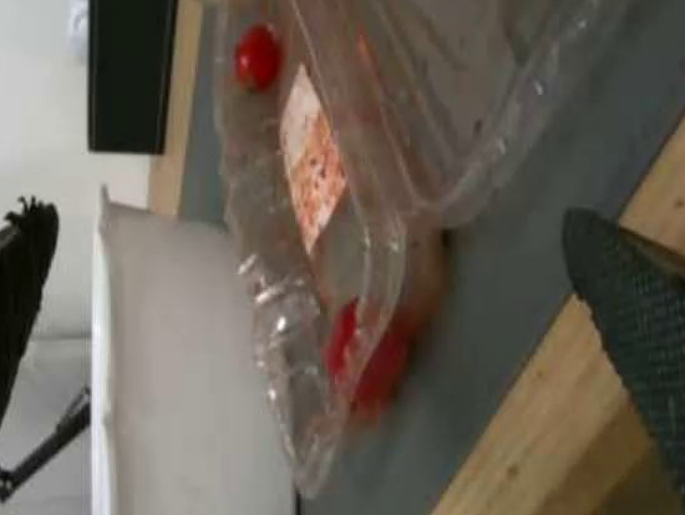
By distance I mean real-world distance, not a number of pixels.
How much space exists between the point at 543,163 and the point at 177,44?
24.35 inches

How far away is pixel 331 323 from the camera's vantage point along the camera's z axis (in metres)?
0.23

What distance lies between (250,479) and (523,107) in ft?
0.60

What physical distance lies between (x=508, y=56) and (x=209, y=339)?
0.594 ft

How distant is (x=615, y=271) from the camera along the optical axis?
0.12 meters

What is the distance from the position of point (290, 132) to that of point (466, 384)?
129 millimetres

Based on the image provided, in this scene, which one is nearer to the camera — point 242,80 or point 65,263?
point 242,80

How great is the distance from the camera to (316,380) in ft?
0.73

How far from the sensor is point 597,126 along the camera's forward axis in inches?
5.59

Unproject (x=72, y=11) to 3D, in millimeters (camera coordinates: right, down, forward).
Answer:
(-344, -235, 723)

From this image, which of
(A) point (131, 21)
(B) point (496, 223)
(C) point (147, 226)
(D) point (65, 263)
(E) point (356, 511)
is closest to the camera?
(B) point (496, 223)

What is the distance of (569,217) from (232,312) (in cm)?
20.7

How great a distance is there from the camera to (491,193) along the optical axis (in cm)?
17.3

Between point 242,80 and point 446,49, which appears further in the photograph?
point 242,80

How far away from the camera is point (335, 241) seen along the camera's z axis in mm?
238

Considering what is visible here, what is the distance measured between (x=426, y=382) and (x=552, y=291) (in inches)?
2.30

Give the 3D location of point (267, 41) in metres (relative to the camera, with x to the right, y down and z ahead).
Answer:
(-0.041, -0.085, 0.314)

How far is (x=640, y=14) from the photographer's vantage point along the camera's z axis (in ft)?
0.43

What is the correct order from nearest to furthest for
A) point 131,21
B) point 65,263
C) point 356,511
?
point 356,511, point 131,21, point 65,263

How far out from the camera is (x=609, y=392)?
148 mm

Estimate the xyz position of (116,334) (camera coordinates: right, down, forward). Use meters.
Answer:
(-0.102, 0.026, 0.263)

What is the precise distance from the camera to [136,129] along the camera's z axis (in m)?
0.77

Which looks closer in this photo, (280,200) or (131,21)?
(280,200)
